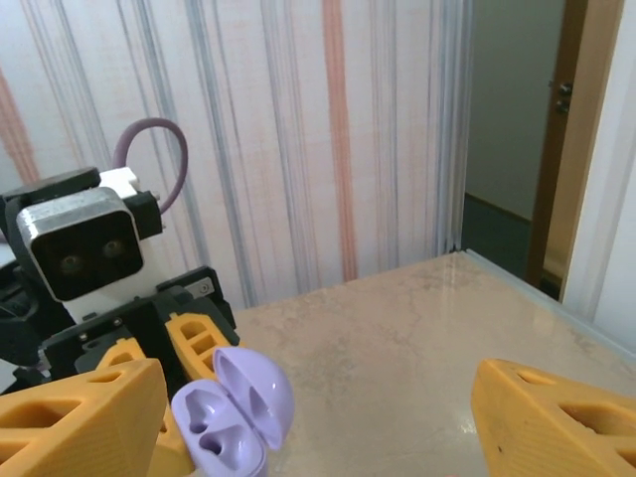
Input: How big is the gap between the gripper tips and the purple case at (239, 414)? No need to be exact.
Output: about 3 in
